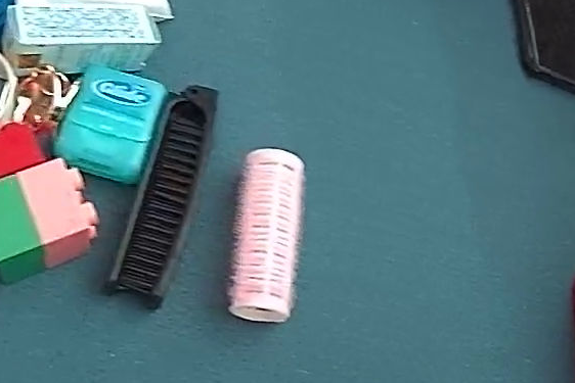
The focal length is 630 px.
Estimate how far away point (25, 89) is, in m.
0.256
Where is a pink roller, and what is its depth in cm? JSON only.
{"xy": [273, 175], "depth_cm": 25.8}
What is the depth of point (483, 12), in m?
0.355
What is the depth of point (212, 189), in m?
0.276
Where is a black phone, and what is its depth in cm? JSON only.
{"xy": [558, 32], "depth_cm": 35.6}
